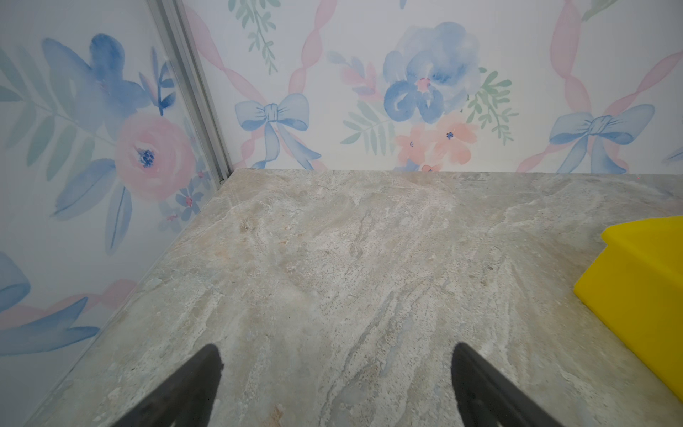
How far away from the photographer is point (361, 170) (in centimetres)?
47.2

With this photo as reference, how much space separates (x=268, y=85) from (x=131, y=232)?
0.994ft

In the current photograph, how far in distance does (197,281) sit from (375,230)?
0.23 meters

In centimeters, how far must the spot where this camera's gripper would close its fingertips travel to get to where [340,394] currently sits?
13.2

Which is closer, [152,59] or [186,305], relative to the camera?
[186,305]

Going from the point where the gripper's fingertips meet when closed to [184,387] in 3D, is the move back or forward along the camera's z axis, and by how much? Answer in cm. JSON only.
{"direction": "back", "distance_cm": 2.3}

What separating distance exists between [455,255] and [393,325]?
12.6cm

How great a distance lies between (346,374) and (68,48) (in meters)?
0.42

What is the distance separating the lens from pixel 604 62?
35.9 cm

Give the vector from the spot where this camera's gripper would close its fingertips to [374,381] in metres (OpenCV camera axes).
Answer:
(0.033, 0.078, 0.108)

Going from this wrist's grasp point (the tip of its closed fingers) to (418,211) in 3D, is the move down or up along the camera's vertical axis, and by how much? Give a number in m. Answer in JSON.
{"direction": "up", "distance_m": 0.059}

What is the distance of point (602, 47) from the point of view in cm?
35.0

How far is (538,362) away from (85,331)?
0.48 m

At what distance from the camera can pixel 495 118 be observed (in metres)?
0.41

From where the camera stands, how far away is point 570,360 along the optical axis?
0.685 ft

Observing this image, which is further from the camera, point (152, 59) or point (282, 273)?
point (152, 59)

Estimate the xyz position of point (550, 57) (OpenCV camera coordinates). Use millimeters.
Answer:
(324, -227, 362)

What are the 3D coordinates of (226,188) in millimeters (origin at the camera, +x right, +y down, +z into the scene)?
(-201, -49, 436)

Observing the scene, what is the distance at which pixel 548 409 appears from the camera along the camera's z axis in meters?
0.18

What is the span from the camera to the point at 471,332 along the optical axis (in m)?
0.23

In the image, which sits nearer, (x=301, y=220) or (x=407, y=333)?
(x=407, y=333)

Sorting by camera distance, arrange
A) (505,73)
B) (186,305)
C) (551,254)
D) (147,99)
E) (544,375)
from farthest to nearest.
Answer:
(505,73)
(147,99)
(551,254)
(186,305)
(544,375)

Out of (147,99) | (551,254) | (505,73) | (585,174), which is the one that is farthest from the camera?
(585,174)

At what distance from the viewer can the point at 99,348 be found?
0.757 ft

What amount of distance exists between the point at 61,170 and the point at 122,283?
14.9cm

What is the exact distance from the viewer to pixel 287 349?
0.22m

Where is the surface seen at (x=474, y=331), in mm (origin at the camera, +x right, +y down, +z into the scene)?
(133, 102, 231)
